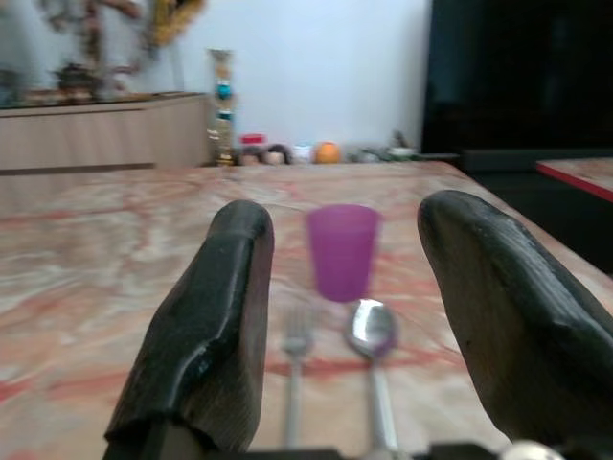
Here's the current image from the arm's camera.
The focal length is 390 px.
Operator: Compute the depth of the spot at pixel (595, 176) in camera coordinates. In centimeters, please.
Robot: 80.9 centimeters or so.
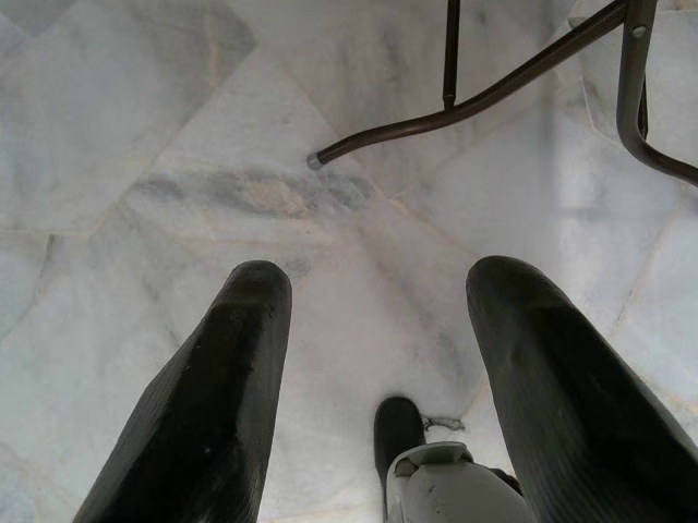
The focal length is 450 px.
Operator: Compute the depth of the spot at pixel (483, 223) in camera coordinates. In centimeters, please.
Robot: 67.9 centimeters or so.
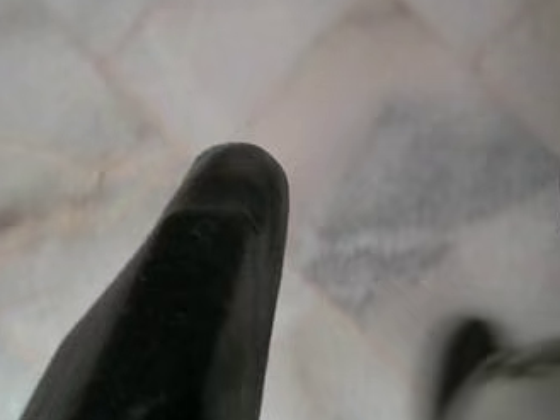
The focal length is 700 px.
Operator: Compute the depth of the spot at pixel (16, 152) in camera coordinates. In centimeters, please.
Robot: 69.6 centimeters or so.
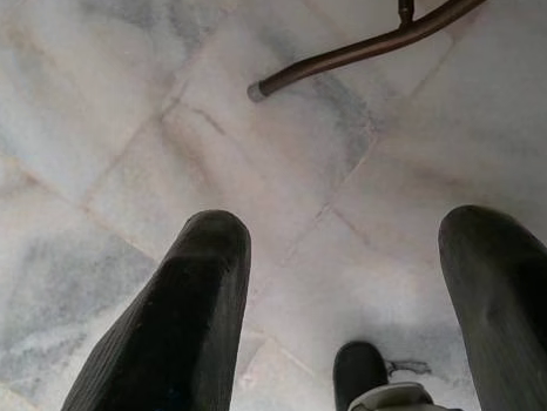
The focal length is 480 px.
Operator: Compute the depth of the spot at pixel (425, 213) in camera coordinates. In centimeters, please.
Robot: 63.7 centimeters or so.
